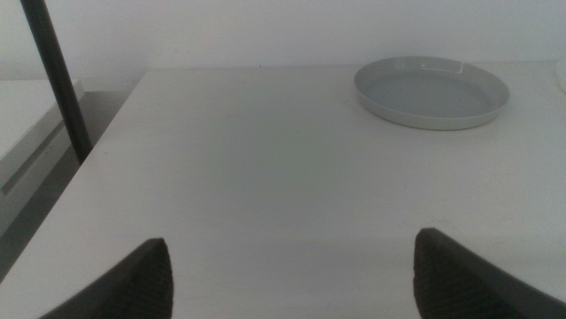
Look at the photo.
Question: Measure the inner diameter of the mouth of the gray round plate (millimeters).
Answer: 182

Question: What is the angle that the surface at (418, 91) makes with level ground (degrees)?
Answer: 1

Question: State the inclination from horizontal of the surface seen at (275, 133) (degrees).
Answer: 0

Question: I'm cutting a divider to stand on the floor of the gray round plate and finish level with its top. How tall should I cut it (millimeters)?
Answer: 18

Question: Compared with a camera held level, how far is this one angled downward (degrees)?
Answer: 34

